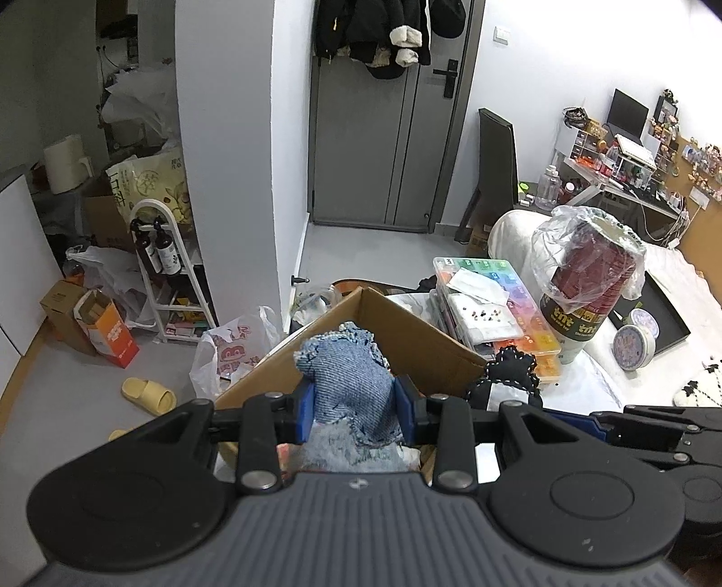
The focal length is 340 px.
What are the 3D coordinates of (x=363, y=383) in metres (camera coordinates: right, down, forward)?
(0.002, 0.034, 0.139)

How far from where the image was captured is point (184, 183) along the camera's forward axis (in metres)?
0.830

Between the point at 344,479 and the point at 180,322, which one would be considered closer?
the point at 344,479

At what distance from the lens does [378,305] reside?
339mm

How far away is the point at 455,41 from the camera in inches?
48.34

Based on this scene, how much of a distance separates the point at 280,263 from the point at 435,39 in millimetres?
1315

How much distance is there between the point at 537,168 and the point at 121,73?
2068 mm

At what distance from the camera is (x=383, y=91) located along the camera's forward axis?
144.3 cm

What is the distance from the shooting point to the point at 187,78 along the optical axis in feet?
1.989

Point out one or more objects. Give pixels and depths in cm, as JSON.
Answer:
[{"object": "denim toy", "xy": [348, 379], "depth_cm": 13.9}]

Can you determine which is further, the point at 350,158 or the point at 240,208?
the point at 350,158

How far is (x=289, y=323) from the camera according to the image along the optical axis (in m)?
1.289

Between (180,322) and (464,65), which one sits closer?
(180,322)

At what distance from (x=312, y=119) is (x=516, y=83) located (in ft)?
3.633

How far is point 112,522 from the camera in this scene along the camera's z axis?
0.037 m

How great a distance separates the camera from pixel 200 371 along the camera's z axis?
33.49 inches

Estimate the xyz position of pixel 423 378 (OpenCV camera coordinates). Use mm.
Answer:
(71, 82, 348)

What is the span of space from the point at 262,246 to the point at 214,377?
1.341 ft
